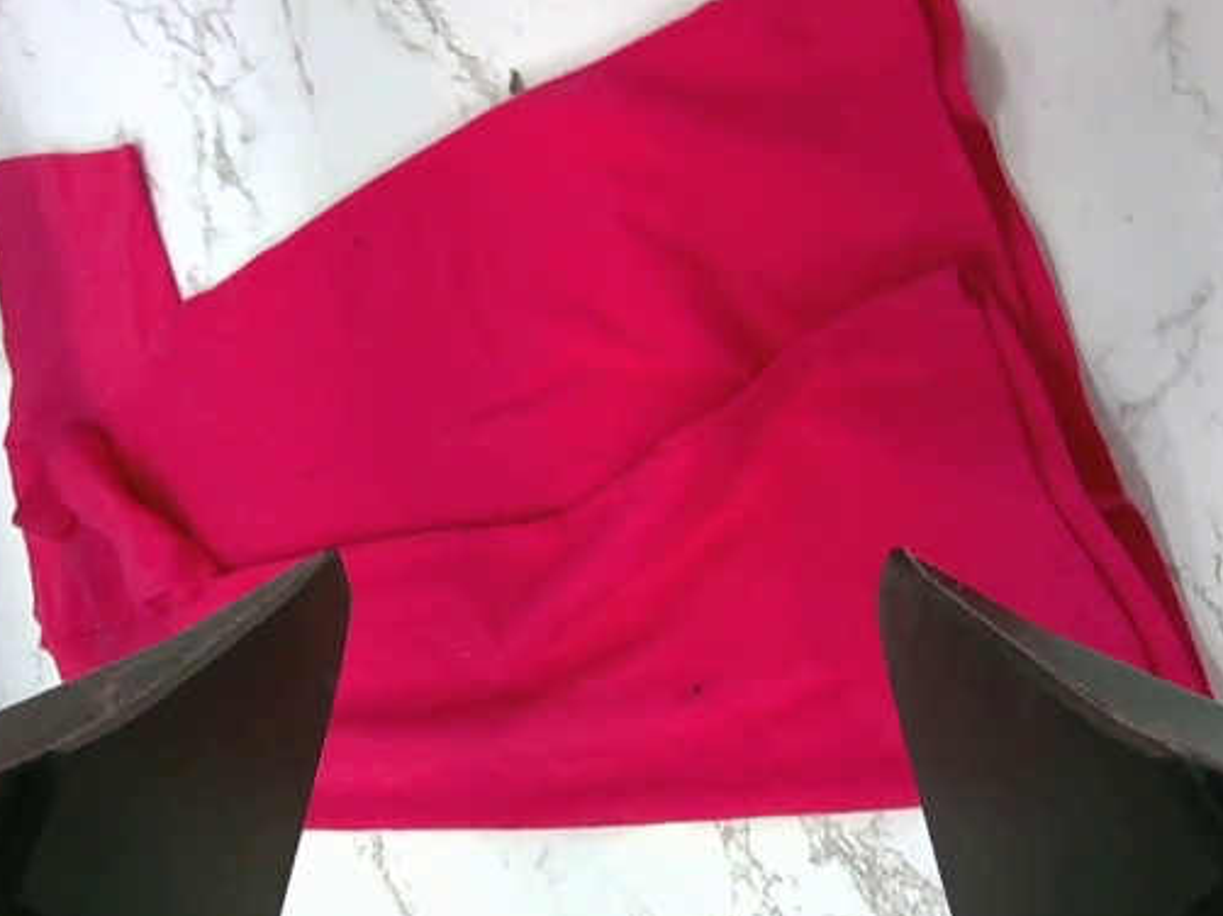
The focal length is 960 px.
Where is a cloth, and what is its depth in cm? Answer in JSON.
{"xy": [700, 334], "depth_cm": 32.1}
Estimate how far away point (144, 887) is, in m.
0.087
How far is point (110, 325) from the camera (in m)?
0.536
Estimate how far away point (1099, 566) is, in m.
0.257
